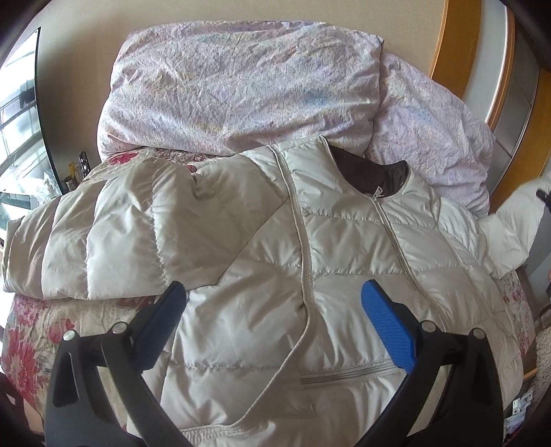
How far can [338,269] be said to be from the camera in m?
0.214

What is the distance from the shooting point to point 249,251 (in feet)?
0.702

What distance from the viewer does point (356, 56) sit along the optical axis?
32.0 cm

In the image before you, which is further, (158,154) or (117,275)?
(158,154)

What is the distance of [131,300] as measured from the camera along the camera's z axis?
17.3 centimetres

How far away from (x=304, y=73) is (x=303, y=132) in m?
0.126

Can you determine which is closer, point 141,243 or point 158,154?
point 141,243

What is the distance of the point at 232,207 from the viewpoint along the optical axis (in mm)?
251

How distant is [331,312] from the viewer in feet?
0.553

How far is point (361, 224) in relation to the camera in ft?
0.909

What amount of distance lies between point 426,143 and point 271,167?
1.280 feet

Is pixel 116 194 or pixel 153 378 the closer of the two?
pixel 153 378

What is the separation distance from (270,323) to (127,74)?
1.862 feet

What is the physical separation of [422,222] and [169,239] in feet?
1.272

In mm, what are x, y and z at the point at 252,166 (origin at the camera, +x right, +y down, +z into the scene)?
(-33, -86, 306)

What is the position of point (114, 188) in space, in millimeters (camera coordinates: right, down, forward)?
(-195, -44, 199)

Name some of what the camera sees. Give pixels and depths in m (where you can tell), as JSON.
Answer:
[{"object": "floral-print bed", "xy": [31, 340]}, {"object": "crumpled lilac duvet", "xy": [234, 89], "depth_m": 0.340}]

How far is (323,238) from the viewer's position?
0.244m
